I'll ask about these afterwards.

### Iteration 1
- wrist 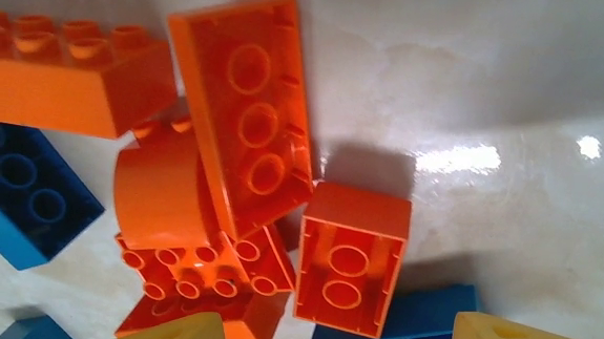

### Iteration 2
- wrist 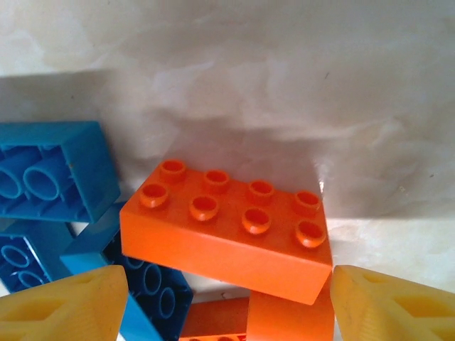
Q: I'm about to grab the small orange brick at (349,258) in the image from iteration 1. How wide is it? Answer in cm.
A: 3.1 centimetres
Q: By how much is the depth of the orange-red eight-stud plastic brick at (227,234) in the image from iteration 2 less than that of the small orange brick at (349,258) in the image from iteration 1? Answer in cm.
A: 5.1 centimetres
